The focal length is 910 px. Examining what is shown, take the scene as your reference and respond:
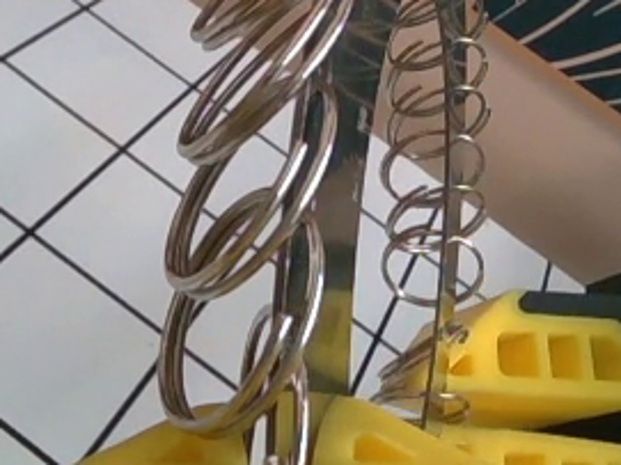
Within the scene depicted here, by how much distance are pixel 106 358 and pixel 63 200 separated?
10.5 cm

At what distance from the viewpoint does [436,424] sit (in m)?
0.204

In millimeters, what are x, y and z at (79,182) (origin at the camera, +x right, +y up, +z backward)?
(-139, 31, -539)

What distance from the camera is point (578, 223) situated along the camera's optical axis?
77.0 cm

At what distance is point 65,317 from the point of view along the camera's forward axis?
18.74 inches

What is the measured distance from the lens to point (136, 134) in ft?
1.938

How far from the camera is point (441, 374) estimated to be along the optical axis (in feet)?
0.683

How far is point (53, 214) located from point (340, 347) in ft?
1.487

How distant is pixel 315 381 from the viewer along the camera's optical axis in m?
0.085

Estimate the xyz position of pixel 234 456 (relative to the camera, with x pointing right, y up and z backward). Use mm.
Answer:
(-7, -19, -81)

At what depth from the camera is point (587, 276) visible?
795mm

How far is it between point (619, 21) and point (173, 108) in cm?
33.8

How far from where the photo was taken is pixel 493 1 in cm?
69.8

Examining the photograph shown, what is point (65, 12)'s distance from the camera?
0.634m

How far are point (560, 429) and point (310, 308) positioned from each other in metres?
0.176

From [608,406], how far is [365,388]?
335mm

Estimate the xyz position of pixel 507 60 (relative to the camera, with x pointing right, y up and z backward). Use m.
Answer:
(0.157, 0.138, -0.719)
